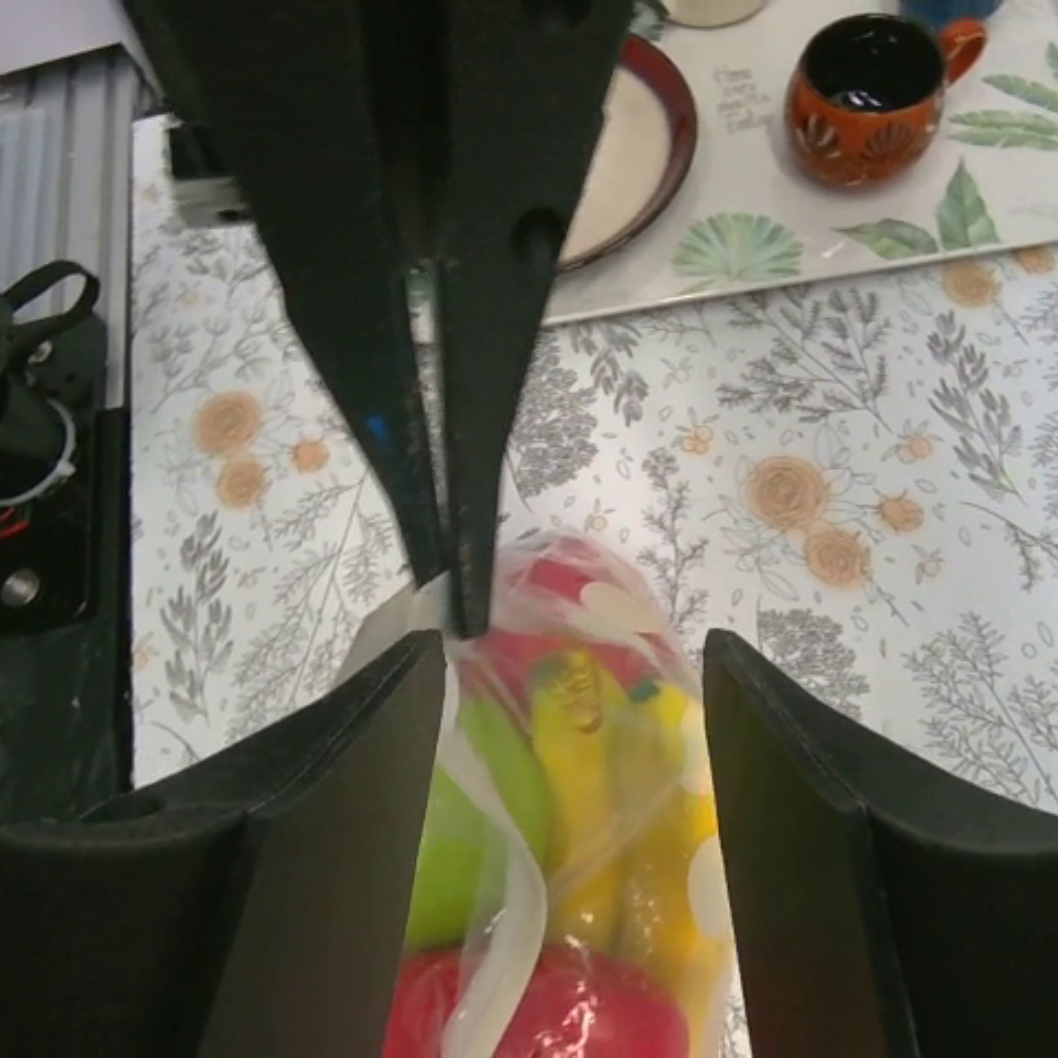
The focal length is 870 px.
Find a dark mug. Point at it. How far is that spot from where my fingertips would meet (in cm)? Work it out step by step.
Where the fingertips would meet: at (570, 650), depth ≈ 14.9 cm
Dark mug: at (865, 109), depth ≈ 47.1 cm
Ahead = object depth - fingertip depth = 47.1 - 14.9 = 32.2 cm
Right of the fingertips ≈ 15.9 cm
Down from the fingertips ≈ -25.5 cm
Total distance = √(ahead² + right² + down²) = √(32.2² + 15.9² + (-25.5)²) = 44.0 cm
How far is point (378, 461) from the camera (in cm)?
14.1
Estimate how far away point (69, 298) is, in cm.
52.9
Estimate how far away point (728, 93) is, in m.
0.523
